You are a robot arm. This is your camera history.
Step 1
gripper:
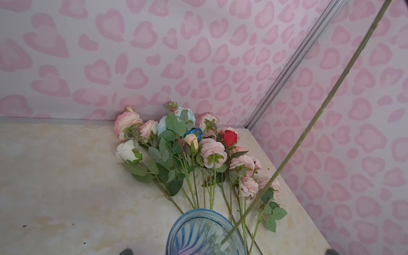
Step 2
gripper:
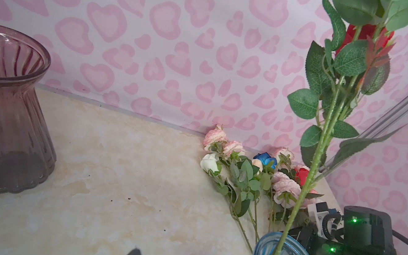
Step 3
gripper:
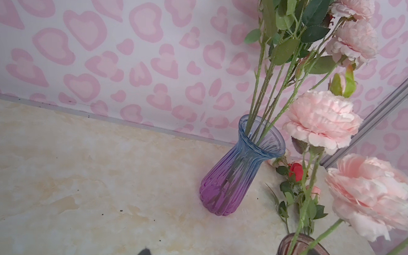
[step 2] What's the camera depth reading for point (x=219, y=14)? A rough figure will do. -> roughly 48 centimeters
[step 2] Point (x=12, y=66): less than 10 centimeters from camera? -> no
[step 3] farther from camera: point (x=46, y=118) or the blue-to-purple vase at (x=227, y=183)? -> point (x=46, y=118)
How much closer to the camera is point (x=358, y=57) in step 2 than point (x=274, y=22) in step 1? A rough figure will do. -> 47 centimeters
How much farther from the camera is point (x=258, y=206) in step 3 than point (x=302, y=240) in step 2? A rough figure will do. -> 15 centimeters
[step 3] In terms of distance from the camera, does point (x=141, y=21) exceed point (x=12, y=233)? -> yes
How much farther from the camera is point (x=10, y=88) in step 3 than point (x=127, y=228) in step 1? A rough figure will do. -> 10 centimeters
